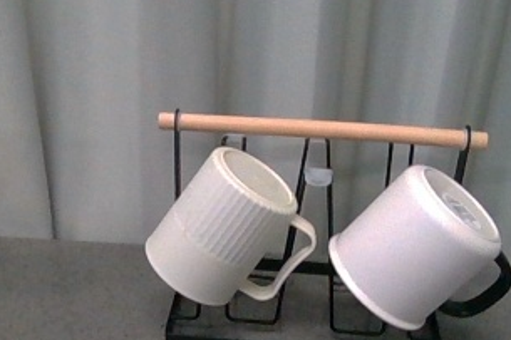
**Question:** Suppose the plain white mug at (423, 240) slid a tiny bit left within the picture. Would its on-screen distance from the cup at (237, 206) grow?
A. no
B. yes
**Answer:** A. no

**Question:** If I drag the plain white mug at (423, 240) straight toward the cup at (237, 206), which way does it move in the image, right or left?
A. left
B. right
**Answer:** A. left

